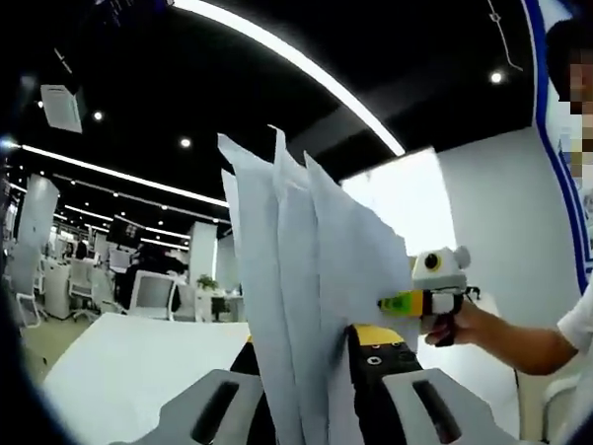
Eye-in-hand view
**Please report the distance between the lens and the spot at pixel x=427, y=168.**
2377 millimetres

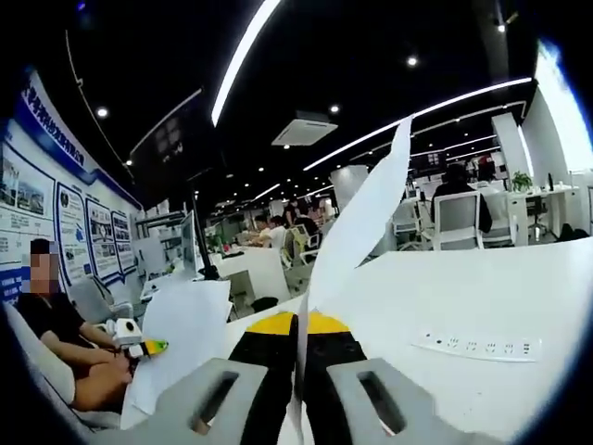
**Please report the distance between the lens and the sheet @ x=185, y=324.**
261 millimetres

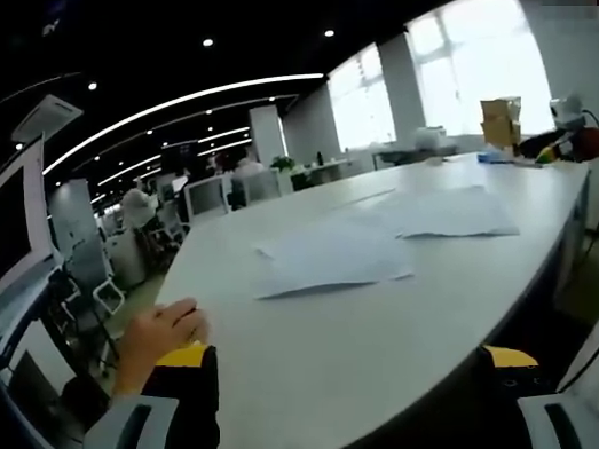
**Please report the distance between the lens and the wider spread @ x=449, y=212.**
440 millimetres

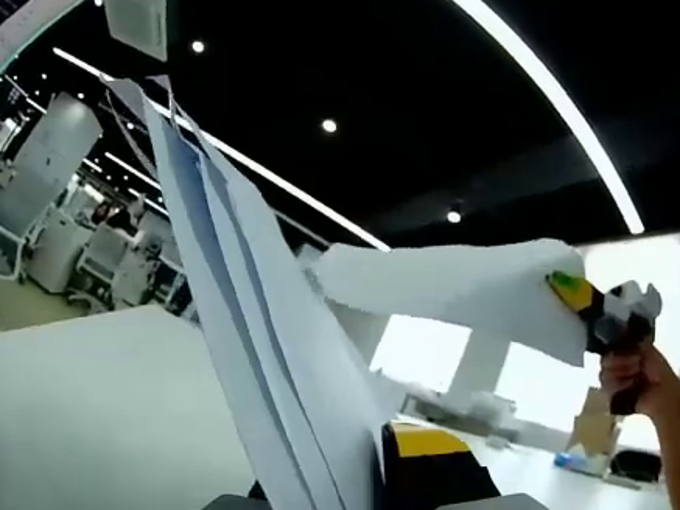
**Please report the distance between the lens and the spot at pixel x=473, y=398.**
2435 millimetres

